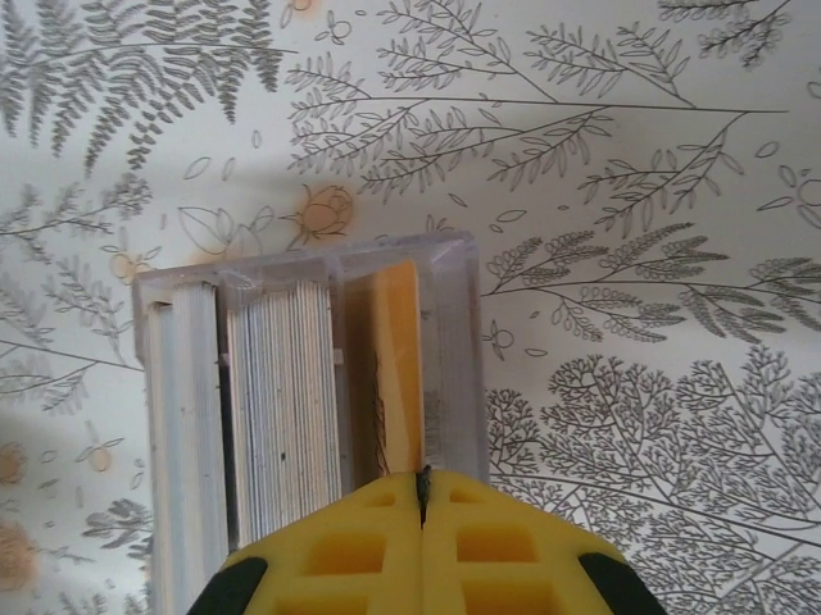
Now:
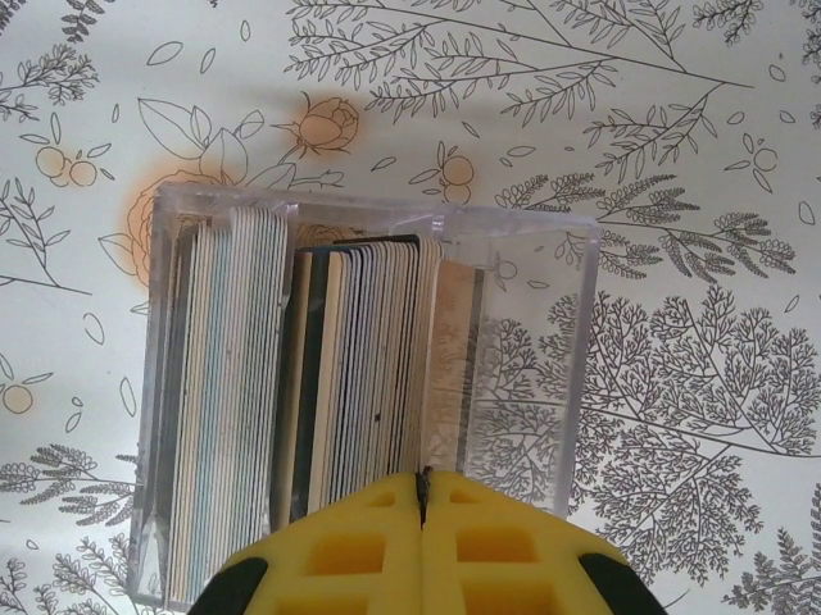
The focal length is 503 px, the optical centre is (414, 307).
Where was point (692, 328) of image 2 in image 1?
[732, 397]
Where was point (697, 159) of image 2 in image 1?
[719, 202]
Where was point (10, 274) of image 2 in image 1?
[95, 357]
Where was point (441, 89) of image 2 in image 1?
[427, 164]
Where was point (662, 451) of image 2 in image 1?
[706, 544]
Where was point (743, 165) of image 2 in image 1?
[783, 203]
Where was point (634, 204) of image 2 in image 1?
[644, 259]
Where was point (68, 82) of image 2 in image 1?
[132, 201]
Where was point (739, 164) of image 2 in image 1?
[777, 202]
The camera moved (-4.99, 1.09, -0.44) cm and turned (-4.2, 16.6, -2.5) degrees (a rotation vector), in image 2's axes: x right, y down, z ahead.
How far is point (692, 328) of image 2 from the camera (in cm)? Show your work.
Match in image 1: (732, 397)
Lens distortion: small
Corrected for the turn = (732, 397) rotated by (4.2, -16.6, 2.5) degrees = (551, 360)
Shift in x = 551 − 692 = -141 px
Pixels from centre = 551 − 414 = 137 px
Depth = (focal length × move right − pixels from centre × move ahead) / shift = (503 × (-4.99) − 137 × (-0.44)) / (-141) = (-2509.97 − (-60.28)) / (-141) = -2449.69 / (-141) = 17.4 cm
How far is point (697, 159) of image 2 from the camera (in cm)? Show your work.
Match in image 1: (719, 202)
Lens distortion: small
Corrected for the turn = (719, 202) rotated by (4.2, -16.6, 2.5) degrees = (553, 187)
Shift in x = 553 − 697 = -144 px
Pixels from centre = 553 − 414 = 139 px
Depth = (focal length × move right − pixels from centre × move ahead) / shift = (503 × (-4.99) − 139 × (-0.44)) / (-144) = (-2509.97 − (-61.16)) / (-144) = -2448.81 / (-144) = 17.0 cm
